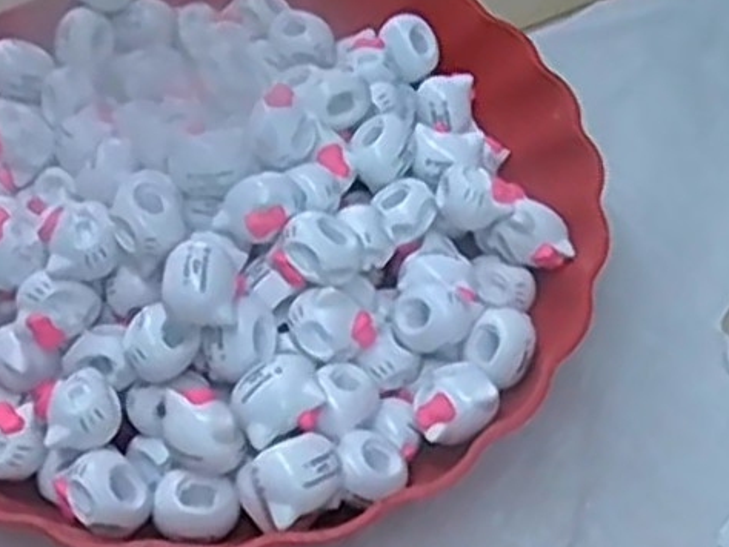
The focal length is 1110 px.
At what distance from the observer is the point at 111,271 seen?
334 millimetres

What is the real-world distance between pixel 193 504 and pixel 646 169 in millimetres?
211

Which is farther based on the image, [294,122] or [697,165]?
[697,165]

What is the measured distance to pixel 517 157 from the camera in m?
0.407

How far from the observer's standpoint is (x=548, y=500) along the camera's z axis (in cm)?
34.4

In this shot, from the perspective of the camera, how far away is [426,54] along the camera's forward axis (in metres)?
0.420

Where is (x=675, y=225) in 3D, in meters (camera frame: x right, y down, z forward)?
(0.114, -0.018, 0.403)

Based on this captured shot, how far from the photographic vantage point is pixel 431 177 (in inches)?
14.99

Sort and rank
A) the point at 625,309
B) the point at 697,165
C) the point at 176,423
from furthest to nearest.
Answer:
1. the point at 697,165
2. the point at 625,309
3. the point at 176,423

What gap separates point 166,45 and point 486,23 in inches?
4.84

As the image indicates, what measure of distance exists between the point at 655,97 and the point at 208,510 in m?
0.245

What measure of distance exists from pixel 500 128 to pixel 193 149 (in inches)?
4.92

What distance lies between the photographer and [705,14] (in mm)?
467

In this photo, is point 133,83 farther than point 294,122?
Yes

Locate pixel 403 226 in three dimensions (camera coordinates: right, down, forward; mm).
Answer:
(13, -16, 367)

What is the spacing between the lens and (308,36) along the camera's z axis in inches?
16.25

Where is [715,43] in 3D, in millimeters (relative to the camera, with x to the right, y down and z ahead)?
(148, -96, 459)

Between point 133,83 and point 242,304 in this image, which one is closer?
point 242,304

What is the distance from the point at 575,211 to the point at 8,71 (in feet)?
0.697

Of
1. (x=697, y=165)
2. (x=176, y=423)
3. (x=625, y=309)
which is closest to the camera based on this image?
(x=176, y=423)

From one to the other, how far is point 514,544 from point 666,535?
47 mm

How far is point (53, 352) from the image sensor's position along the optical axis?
336 mm

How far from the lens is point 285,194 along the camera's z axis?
0.333 m
